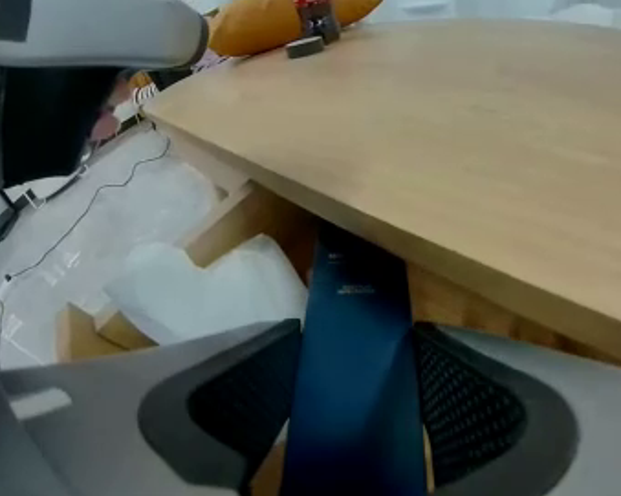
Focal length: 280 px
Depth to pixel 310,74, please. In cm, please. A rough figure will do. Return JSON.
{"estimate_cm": 23}

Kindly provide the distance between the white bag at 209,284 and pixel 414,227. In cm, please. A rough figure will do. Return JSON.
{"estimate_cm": 13}

